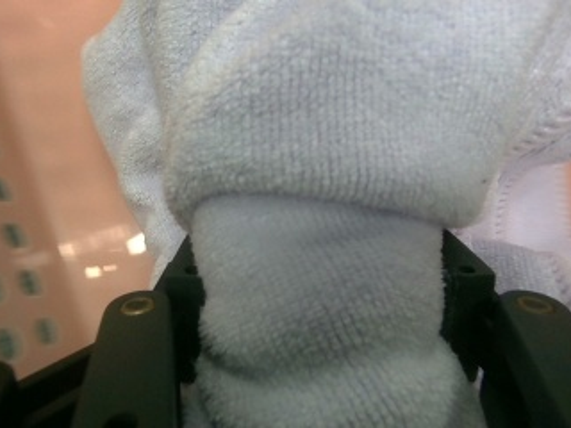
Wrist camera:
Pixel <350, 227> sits 0.065 m from the camera.
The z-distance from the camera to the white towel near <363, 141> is 0.063 m.
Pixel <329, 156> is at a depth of 0.063 m.
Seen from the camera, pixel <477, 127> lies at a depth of 0.069 m.
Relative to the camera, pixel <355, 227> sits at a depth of 0.066 m.
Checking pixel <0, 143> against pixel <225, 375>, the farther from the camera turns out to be pixel <0, 143>.
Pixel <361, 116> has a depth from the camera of 0.063 m.
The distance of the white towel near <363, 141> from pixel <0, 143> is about 0.132 m.
